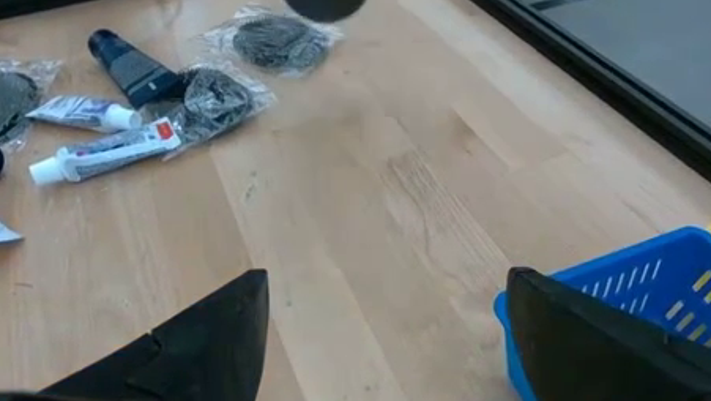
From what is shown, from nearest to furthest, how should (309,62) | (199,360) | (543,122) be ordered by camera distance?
(199,360), (543,122), (309,62)

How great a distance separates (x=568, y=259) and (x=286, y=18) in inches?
13.89

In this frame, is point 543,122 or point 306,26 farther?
point 306,26

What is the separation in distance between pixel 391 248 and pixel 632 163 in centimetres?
18.4

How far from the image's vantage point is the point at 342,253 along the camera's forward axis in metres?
0.309

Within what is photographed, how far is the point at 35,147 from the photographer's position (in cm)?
38.1

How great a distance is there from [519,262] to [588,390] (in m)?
0.232

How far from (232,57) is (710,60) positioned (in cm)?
207.2

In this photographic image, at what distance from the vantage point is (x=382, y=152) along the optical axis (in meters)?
0.370

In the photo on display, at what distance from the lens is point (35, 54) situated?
476mm

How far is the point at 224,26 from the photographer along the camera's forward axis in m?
0.501

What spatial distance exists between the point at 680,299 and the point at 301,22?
38.7 centimetres

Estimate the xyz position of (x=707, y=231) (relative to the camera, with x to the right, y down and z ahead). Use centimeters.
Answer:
(16.4, 1.4, 24.2)

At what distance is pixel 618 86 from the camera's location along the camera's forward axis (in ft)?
1.273

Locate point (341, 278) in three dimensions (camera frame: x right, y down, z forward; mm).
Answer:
(-9, 46, 297)

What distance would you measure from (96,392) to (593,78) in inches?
17.08

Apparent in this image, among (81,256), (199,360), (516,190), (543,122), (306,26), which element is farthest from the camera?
(306,26)

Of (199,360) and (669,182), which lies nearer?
(199,360)

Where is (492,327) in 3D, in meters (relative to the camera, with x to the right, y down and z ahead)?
(0.073, 0.068, 0.274)

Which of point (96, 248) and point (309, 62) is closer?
point (96, 248)

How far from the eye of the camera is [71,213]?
1.099ft

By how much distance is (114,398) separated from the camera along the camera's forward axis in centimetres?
5.5

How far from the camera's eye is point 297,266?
30.4cm
